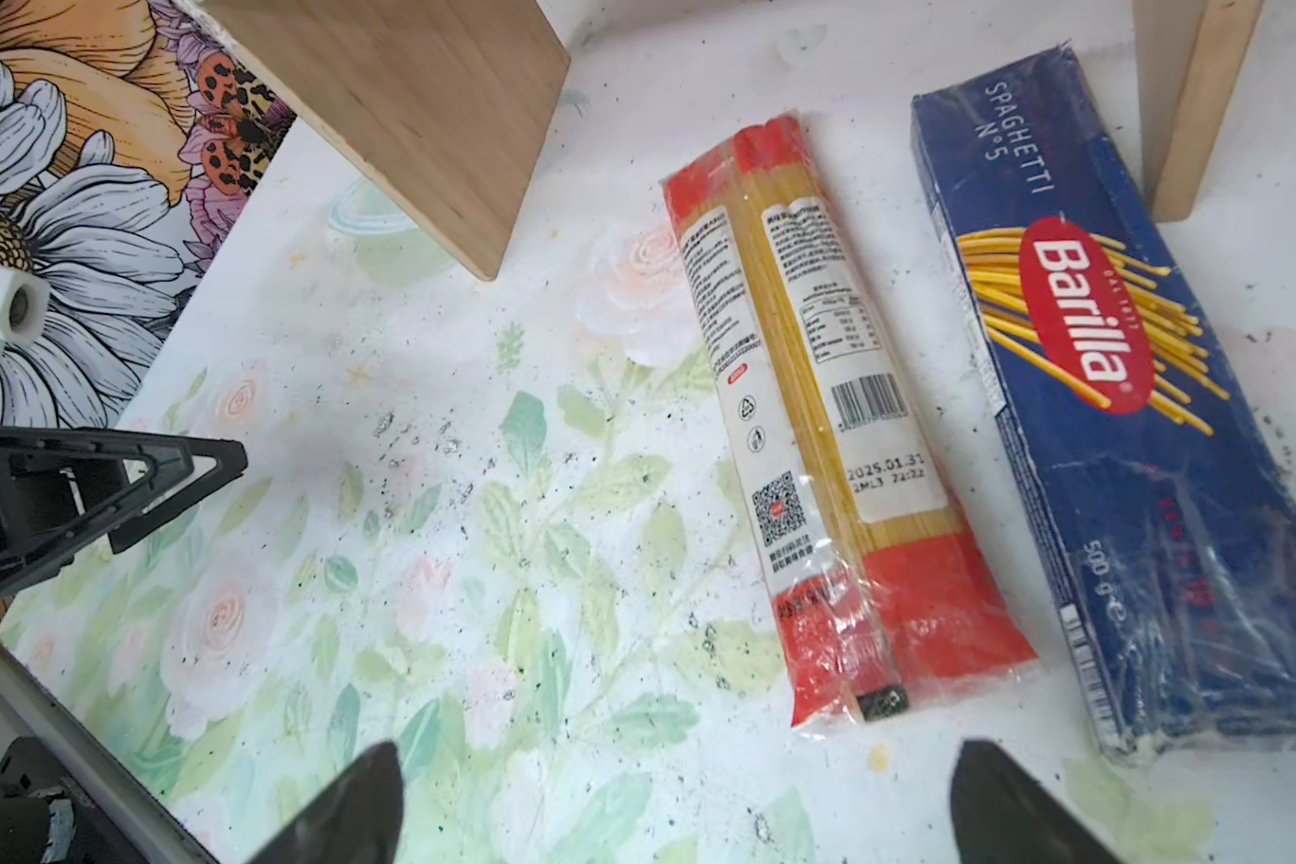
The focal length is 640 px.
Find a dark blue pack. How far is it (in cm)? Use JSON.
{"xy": [1199, 603], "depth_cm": 18.2}
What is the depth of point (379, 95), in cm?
35.7
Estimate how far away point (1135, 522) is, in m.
0.195
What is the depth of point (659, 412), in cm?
34.1
